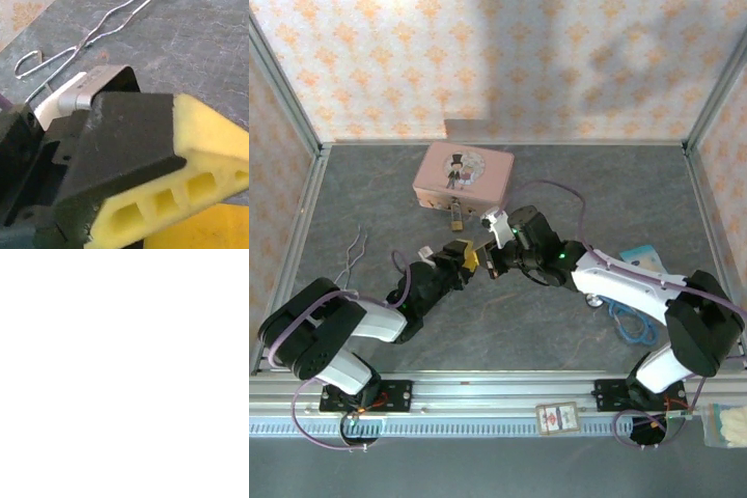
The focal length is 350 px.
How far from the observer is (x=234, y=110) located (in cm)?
28.9

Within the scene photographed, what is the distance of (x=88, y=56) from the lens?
427 mm

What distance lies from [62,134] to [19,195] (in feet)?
0.10

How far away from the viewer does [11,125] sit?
12.2 cm

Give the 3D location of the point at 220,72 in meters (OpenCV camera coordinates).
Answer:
(0.089, -0.048, 0.316)

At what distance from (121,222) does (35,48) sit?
42.7 cm

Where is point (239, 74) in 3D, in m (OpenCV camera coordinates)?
(0.103, -0.046, 0.304)

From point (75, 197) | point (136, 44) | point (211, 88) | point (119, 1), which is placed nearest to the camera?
point (75, 197)

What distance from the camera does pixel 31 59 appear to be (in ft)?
1.58

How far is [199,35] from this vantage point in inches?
13.92

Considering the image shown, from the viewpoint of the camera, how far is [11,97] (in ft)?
1.52

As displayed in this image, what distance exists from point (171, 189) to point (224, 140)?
0.02 m

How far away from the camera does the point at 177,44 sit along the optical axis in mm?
363

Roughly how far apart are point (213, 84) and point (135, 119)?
0.715 feet

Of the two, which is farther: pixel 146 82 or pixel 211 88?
pixel 146 82

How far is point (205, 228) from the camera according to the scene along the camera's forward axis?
5.56 inches

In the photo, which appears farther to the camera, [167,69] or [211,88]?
[167,69]

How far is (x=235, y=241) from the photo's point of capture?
13.1 cm

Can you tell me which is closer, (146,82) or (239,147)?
(239,147)

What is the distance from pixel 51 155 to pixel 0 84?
15.38 inches

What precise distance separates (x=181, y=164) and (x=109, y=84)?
76mm

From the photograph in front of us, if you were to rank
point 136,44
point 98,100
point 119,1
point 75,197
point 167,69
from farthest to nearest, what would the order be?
point 119,1 → point 136,44 → point 167,69 → point 98,100 → point 75,197

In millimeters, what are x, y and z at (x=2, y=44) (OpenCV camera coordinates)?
(-197, -129, 611)
